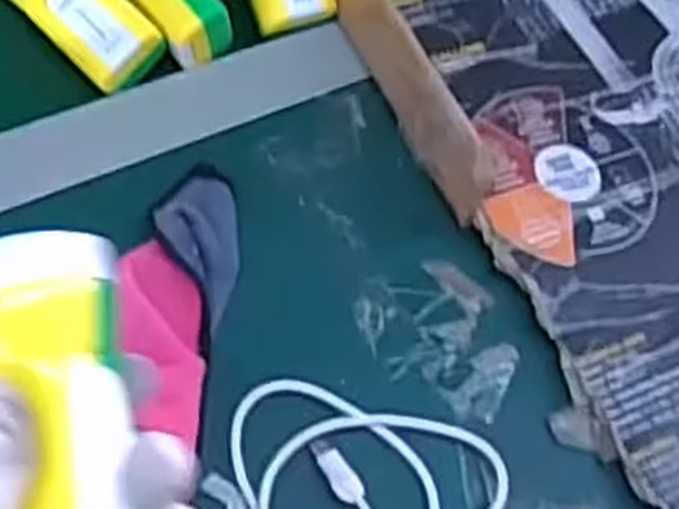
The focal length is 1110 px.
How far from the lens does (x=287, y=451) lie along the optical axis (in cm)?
47.7

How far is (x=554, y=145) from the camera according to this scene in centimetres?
56.5

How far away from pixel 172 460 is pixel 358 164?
0.856ft

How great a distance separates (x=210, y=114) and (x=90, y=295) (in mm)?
236

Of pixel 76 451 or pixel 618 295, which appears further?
pixel 618 295

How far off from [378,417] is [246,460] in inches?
2.41

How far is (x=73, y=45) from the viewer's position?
543mm

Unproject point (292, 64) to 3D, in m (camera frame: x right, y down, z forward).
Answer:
(-0.026, -0.100, 0.579)

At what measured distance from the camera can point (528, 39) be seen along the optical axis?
1.971ft

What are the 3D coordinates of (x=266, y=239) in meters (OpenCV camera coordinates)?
(-0.035, -0.007, 0.522)

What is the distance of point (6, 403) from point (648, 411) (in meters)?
0.305

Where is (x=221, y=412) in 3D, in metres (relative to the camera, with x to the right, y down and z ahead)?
(-0.052, 0.067, 0.480)

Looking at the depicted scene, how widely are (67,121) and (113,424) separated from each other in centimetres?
25.5

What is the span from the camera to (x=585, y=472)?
497mm

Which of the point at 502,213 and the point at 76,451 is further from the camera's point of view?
the point at 502,213

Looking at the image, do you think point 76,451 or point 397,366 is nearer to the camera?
point 76,451

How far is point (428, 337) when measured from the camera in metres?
0.517

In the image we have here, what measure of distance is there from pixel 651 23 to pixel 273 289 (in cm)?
26.6

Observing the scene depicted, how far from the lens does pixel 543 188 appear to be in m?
0.550

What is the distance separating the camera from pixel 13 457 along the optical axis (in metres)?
0.295

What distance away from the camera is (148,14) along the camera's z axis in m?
0.545
